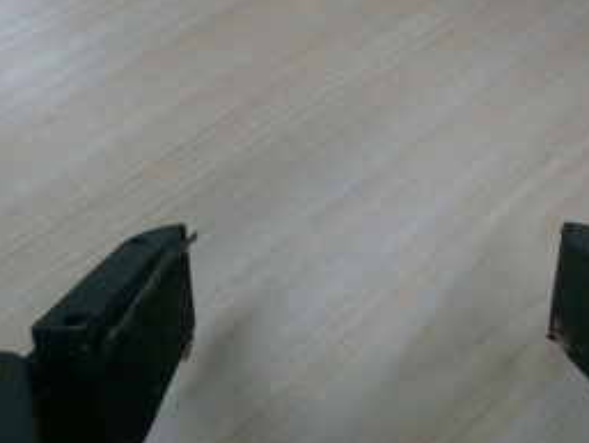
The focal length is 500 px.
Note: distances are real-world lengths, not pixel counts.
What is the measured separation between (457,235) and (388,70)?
0.059 m

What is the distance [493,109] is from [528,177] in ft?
0.082

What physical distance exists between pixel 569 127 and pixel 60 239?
0.144 metres

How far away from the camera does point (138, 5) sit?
17.4 cm

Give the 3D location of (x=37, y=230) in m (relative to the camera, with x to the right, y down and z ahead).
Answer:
(-0.066, 0.002, 0.134)

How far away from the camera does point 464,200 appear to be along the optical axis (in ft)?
0.427

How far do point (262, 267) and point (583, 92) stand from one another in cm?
11.1

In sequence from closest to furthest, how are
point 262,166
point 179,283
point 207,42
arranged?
point 179,283, point 262,166, point 207,42

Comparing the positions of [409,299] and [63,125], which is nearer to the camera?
[409,299]

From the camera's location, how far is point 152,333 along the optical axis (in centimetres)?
7.8

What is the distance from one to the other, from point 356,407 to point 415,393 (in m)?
0.014

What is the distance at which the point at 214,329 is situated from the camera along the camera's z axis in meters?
0.119

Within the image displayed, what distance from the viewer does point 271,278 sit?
0.406 ft

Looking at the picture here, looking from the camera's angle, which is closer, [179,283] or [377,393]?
[179,283]

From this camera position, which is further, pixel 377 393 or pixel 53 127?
pixel 53 127

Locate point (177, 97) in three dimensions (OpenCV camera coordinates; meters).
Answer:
(-0.035, -0.037, 0.153)

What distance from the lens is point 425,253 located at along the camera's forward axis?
124mm

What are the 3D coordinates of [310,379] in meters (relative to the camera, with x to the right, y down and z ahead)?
(0.004, 0.035, 0.112)

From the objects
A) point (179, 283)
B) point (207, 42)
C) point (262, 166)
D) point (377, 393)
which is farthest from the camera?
point (207, 42)

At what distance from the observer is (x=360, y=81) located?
0.152 m

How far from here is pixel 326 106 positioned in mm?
148

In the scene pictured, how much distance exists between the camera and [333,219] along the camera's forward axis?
130 mm
